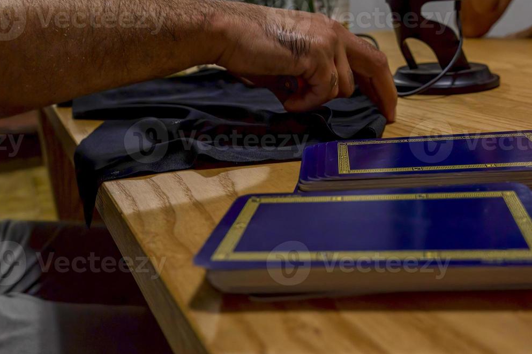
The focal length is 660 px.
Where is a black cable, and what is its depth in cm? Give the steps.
Position in the image: (444, 70)
Opposite edges: (406, 97), (462, 21)
Size in pixels = √((462 − 406)² + (97 − 21)²) = 94 px
Actual size ≈ 11.5 cm
Depth = focal length × actual size / size in pixels = 660 × 11.5 / 94 = 80.7 cm
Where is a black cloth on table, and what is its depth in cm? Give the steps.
Position in the image: (202, 128)
Opposite edges: (79, 144), (379, 113)
Size in pixels = √((379 − 79)² + (144 − 113)²) = 302 px
Actual size ≈ 28.9 cm
Depth = focal length × actual size / size in pixels = 660 × 28.9 / 302 = 63.2 cm
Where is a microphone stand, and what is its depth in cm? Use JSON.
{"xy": [436, 32], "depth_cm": 82.7}
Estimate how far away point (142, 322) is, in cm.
65.2
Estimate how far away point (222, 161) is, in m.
0.561
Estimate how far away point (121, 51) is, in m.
0.574
